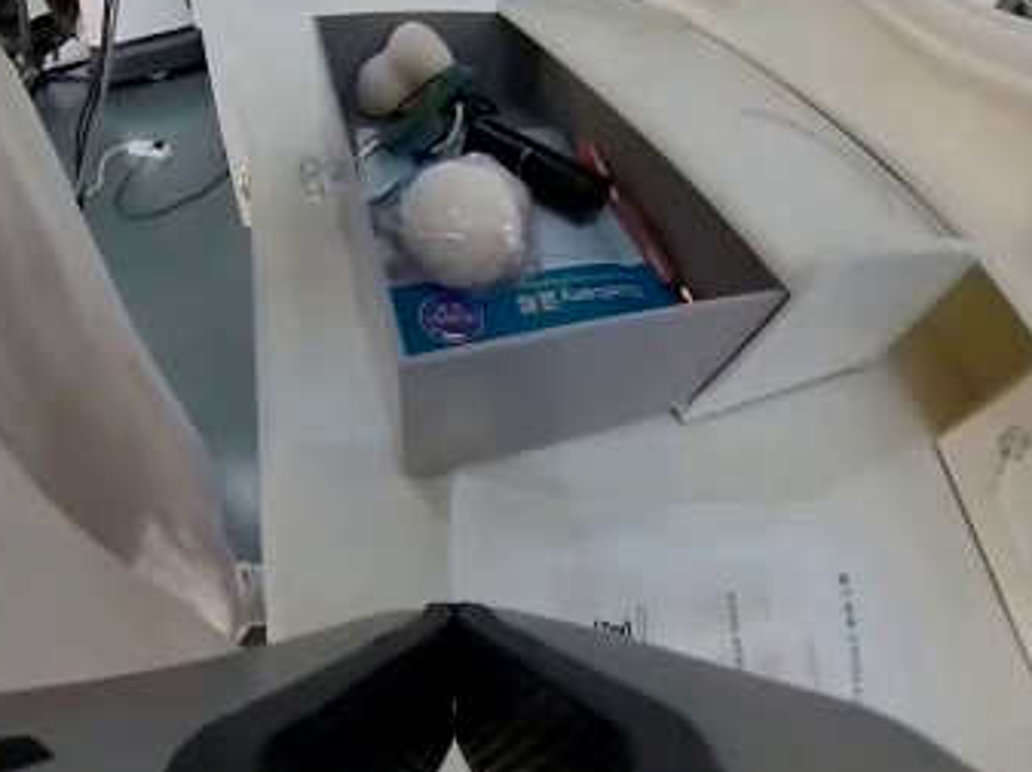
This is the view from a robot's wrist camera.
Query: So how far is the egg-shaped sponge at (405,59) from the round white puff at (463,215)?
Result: About 14.4 centimeters.
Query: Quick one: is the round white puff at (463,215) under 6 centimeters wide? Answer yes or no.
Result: yes
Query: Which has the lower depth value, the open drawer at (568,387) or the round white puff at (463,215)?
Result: Pretty sure it's the open drawer.
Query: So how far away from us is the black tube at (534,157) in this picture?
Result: Close to 19.5 centimeters.
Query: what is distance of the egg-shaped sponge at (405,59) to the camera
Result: The camera is 21.4 centimeters from the egg-shaped sponge at (405,59).
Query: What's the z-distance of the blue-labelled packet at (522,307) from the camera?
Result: About 16.9 centimeters.
